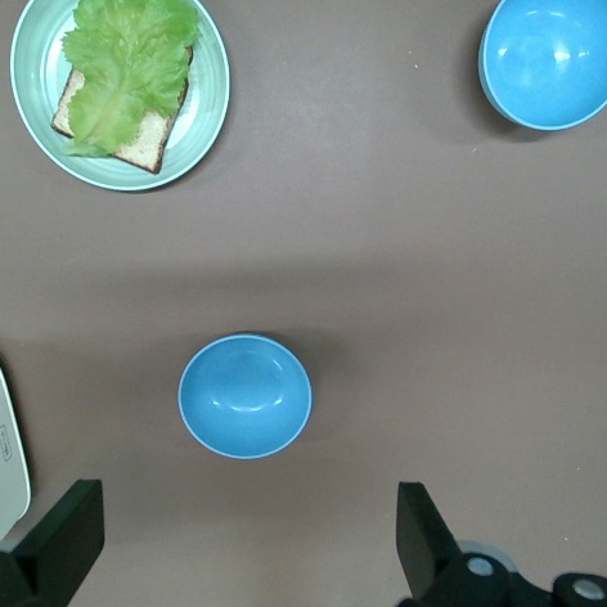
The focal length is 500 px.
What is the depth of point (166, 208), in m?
0.50
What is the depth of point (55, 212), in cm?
50.1
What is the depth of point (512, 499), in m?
0.60
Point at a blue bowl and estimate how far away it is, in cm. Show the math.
Location: (244, 394)
Endpoints: (199, 351), (290, 441)
Span in pixels = √((290 - 199)² + (441 - 351)²) = 128 px
Physical span ≈ 13.3 cm
Distance = focal length × physical span / span in pixels = 500 × 13.3 / 128 = 52.0 cm
